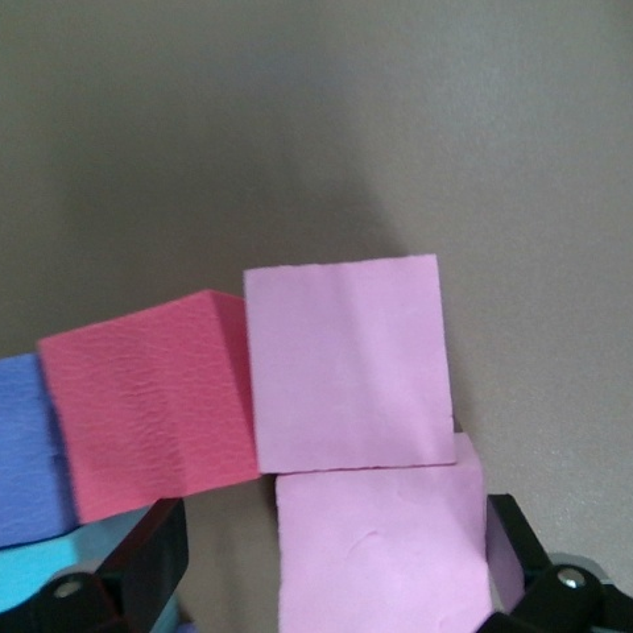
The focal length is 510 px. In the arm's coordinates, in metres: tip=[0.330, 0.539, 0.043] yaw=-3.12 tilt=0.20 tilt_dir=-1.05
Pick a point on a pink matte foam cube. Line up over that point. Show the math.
Pink matte foam cube: pixel (384, 543)
Spot straight below the gripper: (337, 504)
Offset right in the picture ≈ 0.016 m
Offset up in the picture ≈ -0.007 m
Picture right, in the arm's axes = (cos(yaw), sin(yaw)) = (cos(-3.12), sin(-3.12)) = (-1.000, -0.022)
Picture up, in the arm's axes = (-sin(yaw), cos(yaw)) = (0.022, -1.000)
Move = offset right × picture right + offset up × picture up = 0.016 × (-1.000, -0.022) + (-0.007) × (0.022, -1.000) = (-0.016, 0.007) m
Target = tip + move = (0.330, 0.539) + (-0.016, 0.007) = (0.314, 0.546) m
Distance to move = √((-0.016)² + 0.007²) = 0.017 m
Lined up already (within 0.02 m)? 0.017 < 0.02, so yes
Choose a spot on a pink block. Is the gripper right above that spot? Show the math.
Pink block: pixel (149, 385)
Spot straight below the gripper: (337, 504)
Offset right in the picture ≈ -0.056 m
Offset up in the picture ≈ 0.039 m
Picture right, in the arm's axes = (cos(yaw), sin(yaw)) = (cos(-3.12), sin(-3.12)) = (-1.000, -0.022)
Picture up, in the arm's axes = (-sin(yaw), cos(yaw)) = (0.022, -1.000)
Move = offset right × picture right + offset up × picture up = -0.056 × (-1.000, -0.022) + 0.039 × (0.022, -1.000) = (0.057, -0.038) m
Target = tip + move = (0.330, 0.539) + (0.057, -0.038) = (0.387, 0.501) m
Distance to move = √(0.057² + (-0.038)²) = 0.069 m
Lined up (within 0.02 m)? 0.069 ≥ 0.02, so no
